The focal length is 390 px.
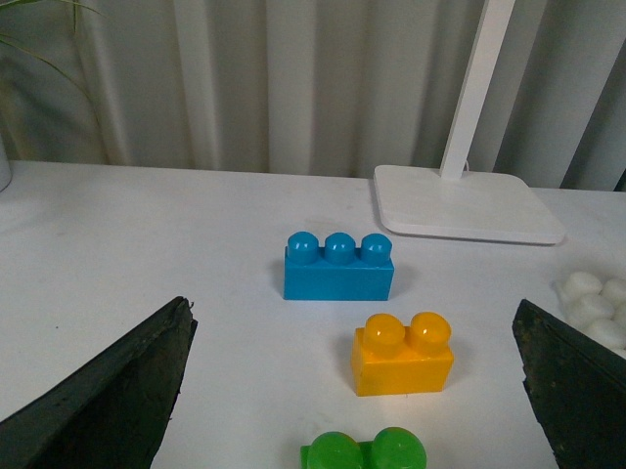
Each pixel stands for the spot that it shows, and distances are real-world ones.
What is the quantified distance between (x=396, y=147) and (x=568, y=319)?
0.354 meters

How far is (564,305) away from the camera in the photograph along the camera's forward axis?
0.372 meters

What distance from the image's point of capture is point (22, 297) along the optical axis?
0.344 m

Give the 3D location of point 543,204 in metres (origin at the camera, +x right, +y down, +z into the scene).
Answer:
(0.300, -0.046, 0.505)

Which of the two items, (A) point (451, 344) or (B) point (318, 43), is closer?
(A) point (451, 344)

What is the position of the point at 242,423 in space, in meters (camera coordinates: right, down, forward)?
(-0.046, 0.121, 0.256)

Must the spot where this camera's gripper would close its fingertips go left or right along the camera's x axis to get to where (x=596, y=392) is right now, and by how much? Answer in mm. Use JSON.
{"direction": "right", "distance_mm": 44}

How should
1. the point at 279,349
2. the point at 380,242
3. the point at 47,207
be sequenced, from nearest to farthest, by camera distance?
the point at 279,349
the point at 380,242
the point at 47,207

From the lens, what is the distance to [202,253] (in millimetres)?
411

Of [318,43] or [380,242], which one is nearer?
[380,242]

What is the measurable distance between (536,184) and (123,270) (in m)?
0.620

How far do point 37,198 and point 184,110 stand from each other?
243mm

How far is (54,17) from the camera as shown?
53.4 cm

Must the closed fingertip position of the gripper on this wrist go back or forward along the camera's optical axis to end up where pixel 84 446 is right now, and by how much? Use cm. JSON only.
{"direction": "back", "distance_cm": 4.0}

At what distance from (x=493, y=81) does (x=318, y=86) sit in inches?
9.76

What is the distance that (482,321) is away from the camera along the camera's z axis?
34.6cm

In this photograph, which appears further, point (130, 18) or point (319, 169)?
point (319, 169)

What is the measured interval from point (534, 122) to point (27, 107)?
0.782 m

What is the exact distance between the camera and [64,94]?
59.3cm

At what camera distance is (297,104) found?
57.3cm

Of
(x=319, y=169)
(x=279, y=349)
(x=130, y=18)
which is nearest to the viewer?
(x=279, y=349)

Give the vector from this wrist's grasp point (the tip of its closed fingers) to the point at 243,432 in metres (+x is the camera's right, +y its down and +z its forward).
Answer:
(-0.055, 0.106, 0.149)

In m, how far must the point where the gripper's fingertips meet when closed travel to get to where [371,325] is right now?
0.162

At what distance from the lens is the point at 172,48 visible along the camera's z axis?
56.2cm

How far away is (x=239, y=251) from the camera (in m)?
0.415

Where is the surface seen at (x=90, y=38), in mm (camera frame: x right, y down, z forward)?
(-300, -273, 523)

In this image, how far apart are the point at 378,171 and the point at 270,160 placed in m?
0.187
